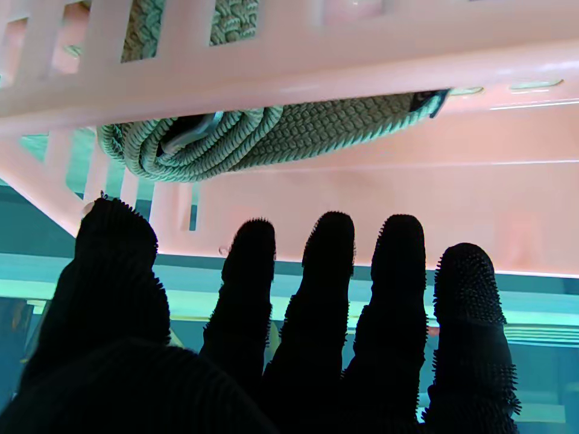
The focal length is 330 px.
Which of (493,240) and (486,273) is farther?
(493,240)

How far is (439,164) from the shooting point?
6.71 inches

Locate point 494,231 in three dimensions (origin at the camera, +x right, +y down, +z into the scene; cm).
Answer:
(9.8, 0.7, 15.7)

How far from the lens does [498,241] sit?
0.155m

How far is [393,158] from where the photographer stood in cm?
17.8

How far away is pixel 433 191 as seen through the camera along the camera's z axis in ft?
0.556

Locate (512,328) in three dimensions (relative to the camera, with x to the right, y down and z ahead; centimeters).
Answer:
(35.5, 17.8, 51.5)

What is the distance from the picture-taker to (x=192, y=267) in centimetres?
42.9

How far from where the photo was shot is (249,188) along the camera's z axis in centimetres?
20.2

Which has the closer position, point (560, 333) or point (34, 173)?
point (34, 173)

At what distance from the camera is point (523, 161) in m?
0.157

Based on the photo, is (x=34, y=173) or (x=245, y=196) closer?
(x=34, y=173)

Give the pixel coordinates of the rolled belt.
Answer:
(227, 141)

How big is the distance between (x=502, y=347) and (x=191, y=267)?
0.384 metres

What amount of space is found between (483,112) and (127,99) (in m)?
0.164

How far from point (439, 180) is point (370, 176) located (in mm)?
35

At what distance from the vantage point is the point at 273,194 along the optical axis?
0.197m

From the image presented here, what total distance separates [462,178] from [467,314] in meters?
0.087
